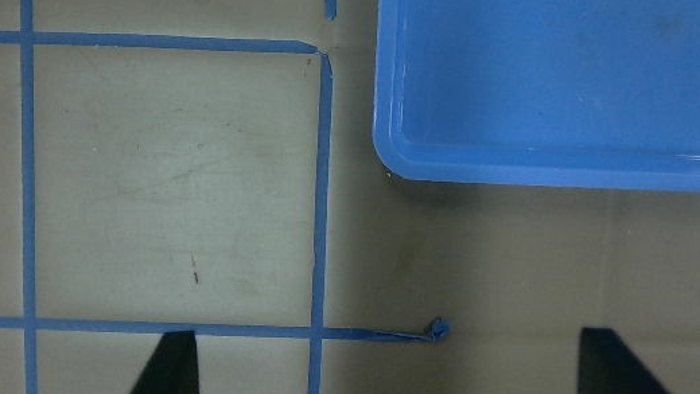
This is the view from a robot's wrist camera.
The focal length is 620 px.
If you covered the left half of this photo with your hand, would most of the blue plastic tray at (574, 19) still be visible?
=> yes
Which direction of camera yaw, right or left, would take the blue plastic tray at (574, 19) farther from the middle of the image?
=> left
